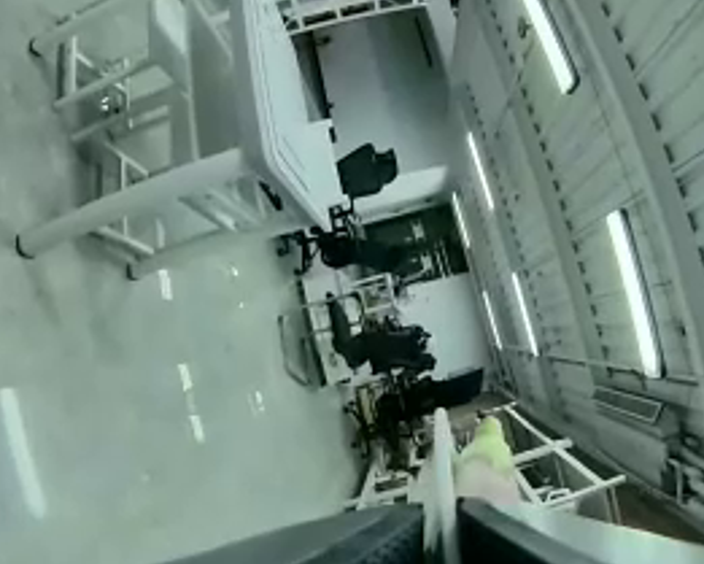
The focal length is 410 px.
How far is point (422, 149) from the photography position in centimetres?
426.4

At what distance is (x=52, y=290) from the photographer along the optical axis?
1136mm

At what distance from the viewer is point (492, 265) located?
13.894 ft

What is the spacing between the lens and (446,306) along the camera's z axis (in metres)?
4.179

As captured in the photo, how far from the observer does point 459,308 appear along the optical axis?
417.2 centimetres

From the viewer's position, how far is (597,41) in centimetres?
232.2

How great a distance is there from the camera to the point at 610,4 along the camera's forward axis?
2.260 meters
